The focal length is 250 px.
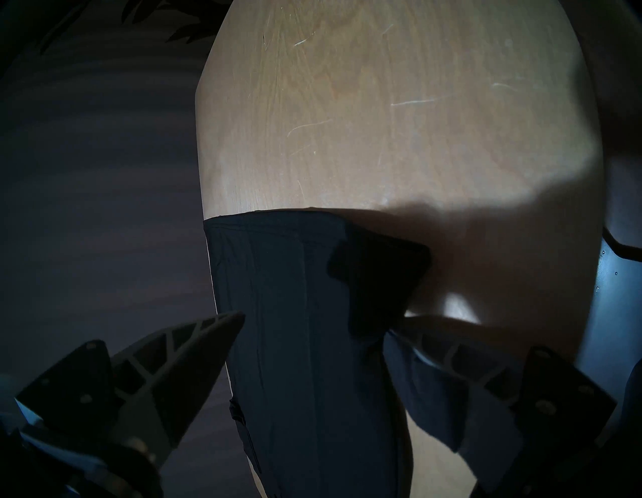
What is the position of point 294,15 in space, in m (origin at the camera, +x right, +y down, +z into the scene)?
(-0.016, -0.156, 0.140)

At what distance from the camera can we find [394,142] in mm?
96

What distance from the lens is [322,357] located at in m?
0.16

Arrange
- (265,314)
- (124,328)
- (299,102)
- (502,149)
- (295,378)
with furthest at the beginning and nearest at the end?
(124,328) > (265,314) > (295,378) > (299,102) > (502,149)

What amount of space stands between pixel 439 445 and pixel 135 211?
1.10m

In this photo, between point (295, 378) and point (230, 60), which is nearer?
point (295, 378)

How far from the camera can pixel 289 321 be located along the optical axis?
0.20 metres

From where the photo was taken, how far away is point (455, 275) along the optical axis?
0.08m

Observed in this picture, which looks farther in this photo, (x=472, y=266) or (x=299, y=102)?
(x=299, y=102)

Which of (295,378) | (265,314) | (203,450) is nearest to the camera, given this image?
(295,378)

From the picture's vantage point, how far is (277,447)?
12.38 inches

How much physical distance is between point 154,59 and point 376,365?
4.041 feet

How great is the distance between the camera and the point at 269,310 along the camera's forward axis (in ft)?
0.80

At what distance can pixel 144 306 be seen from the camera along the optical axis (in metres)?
0.94

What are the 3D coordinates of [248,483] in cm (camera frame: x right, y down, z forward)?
(-44.6, 152.8, 130.6)

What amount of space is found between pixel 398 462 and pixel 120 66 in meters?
1.28

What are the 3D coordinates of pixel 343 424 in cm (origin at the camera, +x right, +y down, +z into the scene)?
(1.8, 12.1, 15.5)

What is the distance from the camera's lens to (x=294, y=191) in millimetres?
171

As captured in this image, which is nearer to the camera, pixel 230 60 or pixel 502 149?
pixel 502 149

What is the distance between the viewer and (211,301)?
3.574 ft

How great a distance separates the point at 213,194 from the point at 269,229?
0.841ft

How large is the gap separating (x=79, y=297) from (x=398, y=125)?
121.0cm

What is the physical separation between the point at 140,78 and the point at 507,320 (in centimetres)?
121.9
